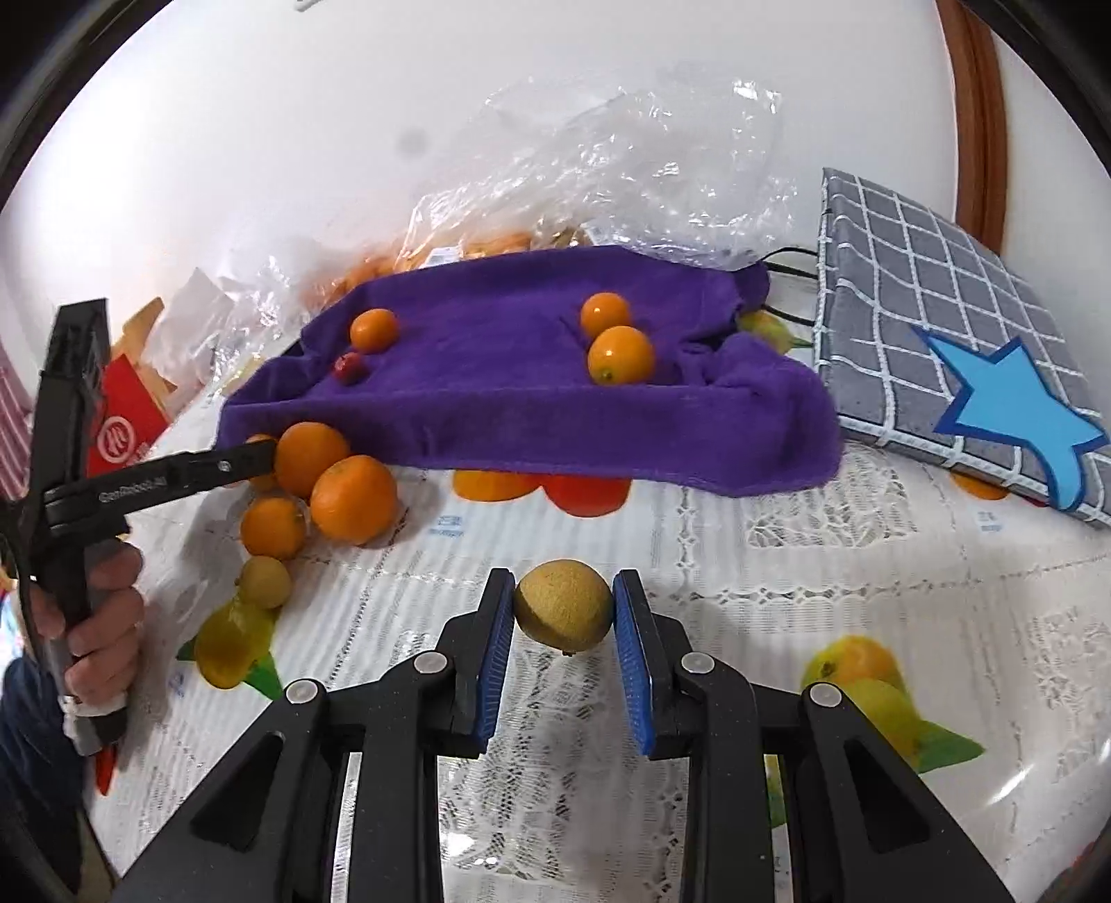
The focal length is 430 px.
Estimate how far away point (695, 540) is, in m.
0.153
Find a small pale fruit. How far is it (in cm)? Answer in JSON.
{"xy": [264, 581], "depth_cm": 14.9}
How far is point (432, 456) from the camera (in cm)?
20.1
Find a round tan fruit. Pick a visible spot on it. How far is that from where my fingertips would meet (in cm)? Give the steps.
Where the fingertips would meet: at (567, 590), depth ≈ 12.9 cm
Round tan fruit: at (564, 605), depth ≈ 10.4 cm
Forward = object depth − fingertip depth = 10.4 − 12.9 = -2.5 cm
Right of the fingertips ≈ -0.1 cm
Down from the fingertips ≈ -0.3 cm
Straight-line distance = √(forward² + right² + down²) = √((-2.5)² + (-0.1)² + (-0.3)²) = 2.5 cm
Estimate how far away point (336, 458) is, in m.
0.188
